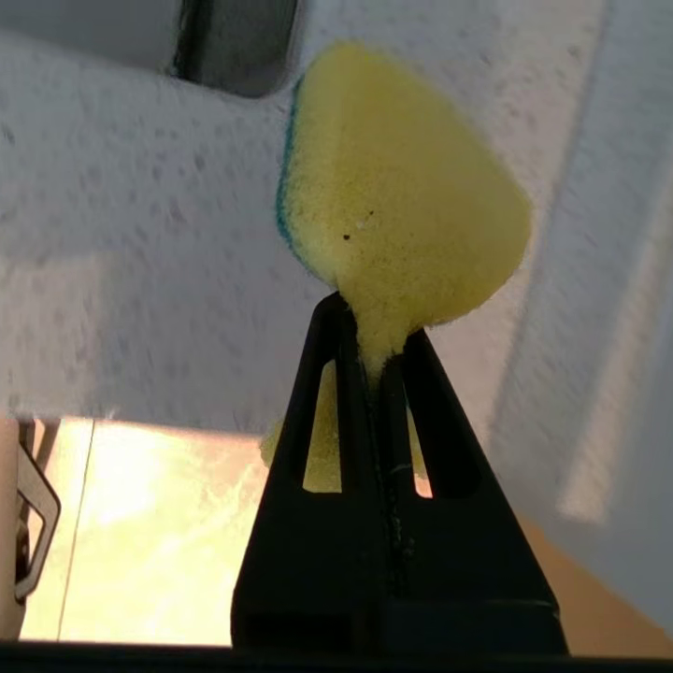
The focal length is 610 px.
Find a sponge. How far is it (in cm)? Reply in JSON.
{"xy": [402, 204], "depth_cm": 12.3}
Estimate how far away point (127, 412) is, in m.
0.179
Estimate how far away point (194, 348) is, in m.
0.182
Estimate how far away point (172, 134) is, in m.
0.168
